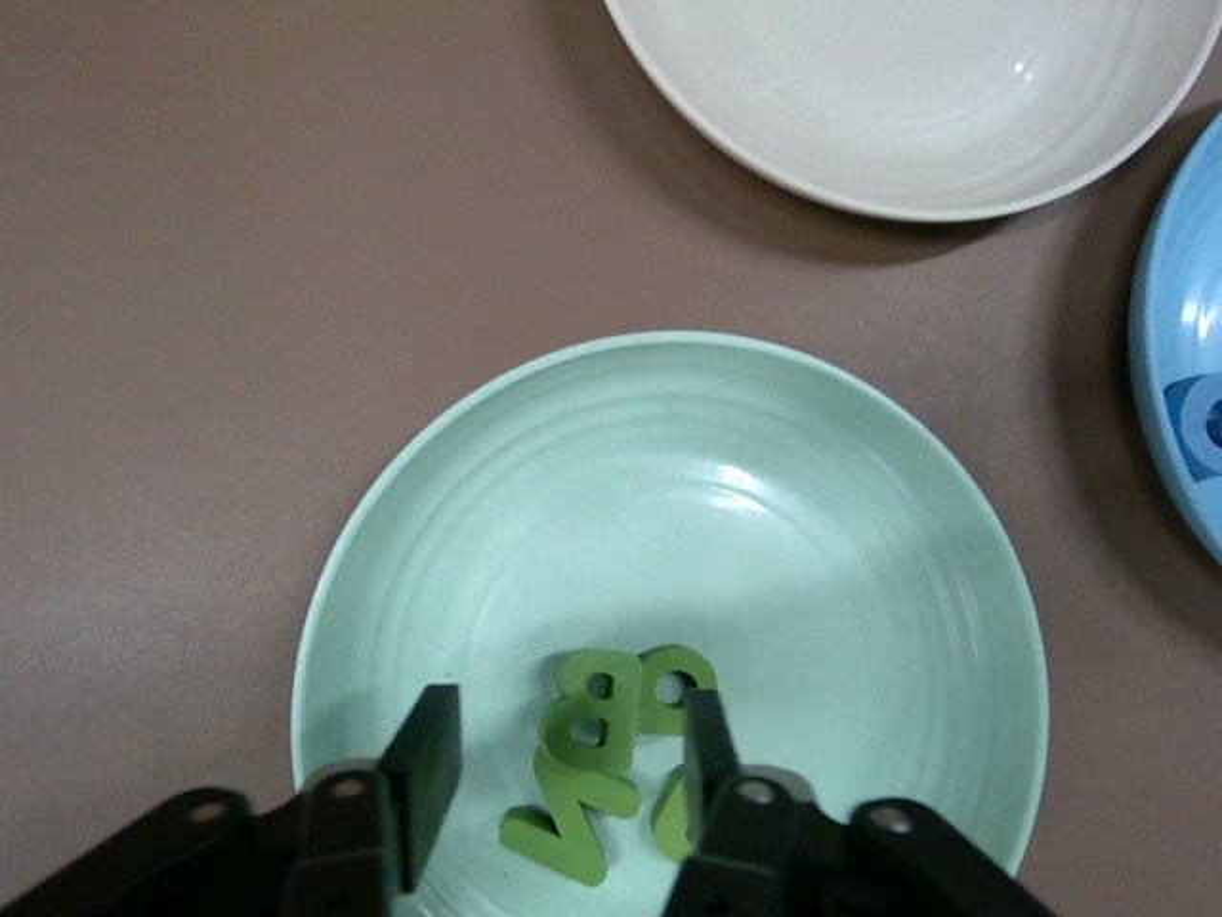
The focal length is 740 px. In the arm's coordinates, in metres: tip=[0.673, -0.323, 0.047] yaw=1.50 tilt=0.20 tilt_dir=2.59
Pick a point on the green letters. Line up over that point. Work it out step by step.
Green letters: at (606, 749)
Where the gripper would land: (567, 706)
Error right in the picture ≈ 0.011 m
Error up in the picture ≈ -0.012 m
Picture right, in the arm's axes = (cos(yaw), sin(yaw)) = (cos(1.50), sin(1.50)) = (0.071, 0.997)
Picture up, in the arm's axes = (-sin(yaw), cos(yaw)) = (-0.997, 0.071)
Move = error right × picture right + error up × picture up = 0.011 × (0.071, 0.997) + (-0.012) × (-0.997, 0.071) = (0.013, 0.010) m
New position = tip + move = (0.673, -0.323) + (0.013, 0.010) = (0.686, -0.313) m
Length of the move = √(0.013² + 0.010²) = 0.016 m
Lined up before the move (within 0.02 m)? 0.016 < 0.02, so yes
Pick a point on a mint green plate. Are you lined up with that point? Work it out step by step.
Mint green plate: at (802, 497)
Where the gripper would land: (567, 706)
Error right in the picture ≈ 0.070 m
Error up in the picture ≈ 0.057 m
Picture right, in the arm's axes = (cos(yaw), sin(yaw)) = (cos(1.50), sin(1.50)) = (0.071, 0.997)
Picture up, in the arm's axes = (-sin(yaw), cos(yaw)) = (-0.997, 0.071)
Move = error right × picture right + error up × picture up = 0.070 × (0.071, 0.997) + 0.057 × (-0.997, 0.071) = (-0.052, 0.074) m
New position = tip + move = (0.673, -0.323) + (-0.052, 0.074) = (0.621, -0.249) m
Length of the move = √((-0.052)² + 0.074²) = 0.090 m
Lined up (within 0.02 m)? 0.090 ≥ 0.02, so no
